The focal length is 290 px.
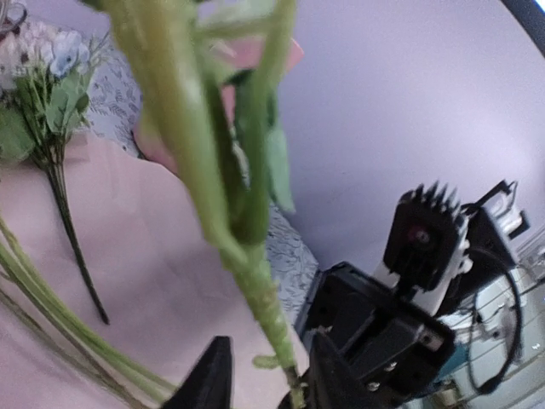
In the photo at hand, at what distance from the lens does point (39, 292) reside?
0.510 ft

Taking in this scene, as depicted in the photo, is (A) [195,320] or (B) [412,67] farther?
(B) [412,67]

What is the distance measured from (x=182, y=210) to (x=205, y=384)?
36.5 cm

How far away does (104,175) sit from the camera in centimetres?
29.8

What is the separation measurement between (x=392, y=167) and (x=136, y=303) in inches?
26.60

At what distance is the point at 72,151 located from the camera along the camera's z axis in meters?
0.261

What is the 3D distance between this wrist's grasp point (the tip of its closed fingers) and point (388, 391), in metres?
0.119

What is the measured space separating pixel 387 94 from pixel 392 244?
672 mm

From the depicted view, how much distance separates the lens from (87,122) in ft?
1.110

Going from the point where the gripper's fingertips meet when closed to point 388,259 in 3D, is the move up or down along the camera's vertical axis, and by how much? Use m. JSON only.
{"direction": "up", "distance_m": 0.020}

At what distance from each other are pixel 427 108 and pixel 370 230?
14.36 inches

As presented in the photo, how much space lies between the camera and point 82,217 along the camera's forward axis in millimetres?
247

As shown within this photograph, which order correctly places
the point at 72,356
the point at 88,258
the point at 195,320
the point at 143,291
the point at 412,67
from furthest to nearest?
1. the point at 412,67
2. the point at 195,320
3. the point at 143,291
4. the point at 88,258
5. the point at 72,356

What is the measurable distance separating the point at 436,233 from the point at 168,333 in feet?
0.832

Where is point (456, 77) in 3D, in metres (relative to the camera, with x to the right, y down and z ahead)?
(0.495, -0.329, 0.616)

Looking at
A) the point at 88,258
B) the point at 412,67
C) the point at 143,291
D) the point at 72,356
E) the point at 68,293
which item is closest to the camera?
the point at 72,356

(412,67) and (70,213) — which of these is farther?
(412,67)

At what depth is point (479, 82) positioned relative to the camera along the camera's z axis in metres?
0.593

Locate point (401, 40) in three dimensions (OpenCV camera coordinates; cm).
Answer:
(35.5, -43.3, 64.7)

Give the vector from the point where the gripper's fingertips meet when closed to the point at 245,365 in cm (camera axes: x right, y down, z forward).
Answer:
(-2.9, 14.2, 21.1)

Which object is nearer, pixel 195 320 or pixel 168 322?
pixel 168 322

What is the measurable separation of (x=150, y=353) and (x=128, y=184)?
0.204m

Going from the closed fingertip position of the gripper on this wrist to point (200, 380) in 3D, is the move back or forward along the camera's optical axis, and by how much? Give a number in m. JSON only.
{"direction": "back", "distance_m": 0.030}

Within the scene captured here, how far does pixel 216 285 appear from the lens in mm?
367

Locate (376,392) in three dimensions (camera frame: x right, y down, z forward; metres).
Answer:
(0.068, 0.122, 0.149)

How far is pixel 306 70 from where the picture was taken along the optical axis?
74.2 cm

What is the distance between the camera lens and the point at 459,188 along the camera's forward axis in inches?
25.93
